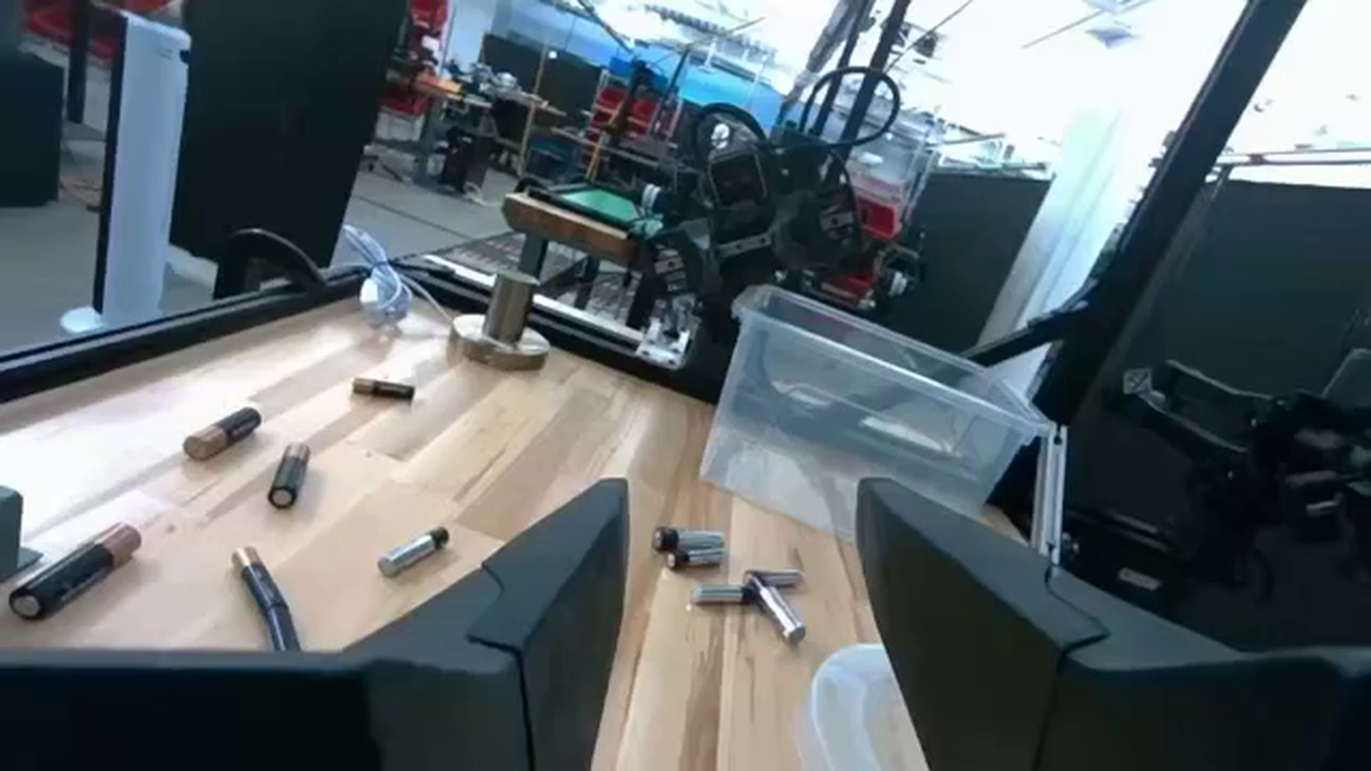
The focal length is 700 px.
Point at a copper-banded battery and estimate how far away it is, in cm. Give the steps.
Position in the image: (221, 435)
Edge pixels: (188, 453), (259, 414)
Size in the image = sqrt((259 - 188)^2 + (453 - 414)^2) = 81 px
Actual size: about 4.6 cm
Distance = focal length * actual size / size in the image = 700 * 4.6 / 81 = 39.8 cm
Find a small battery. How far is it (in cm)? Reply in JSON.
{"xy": [369, 386], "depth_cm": 52.4}
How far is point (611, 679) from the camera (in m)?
0.338
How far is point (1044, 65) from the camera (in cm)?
409.5
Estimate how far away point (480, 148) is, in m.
5.007
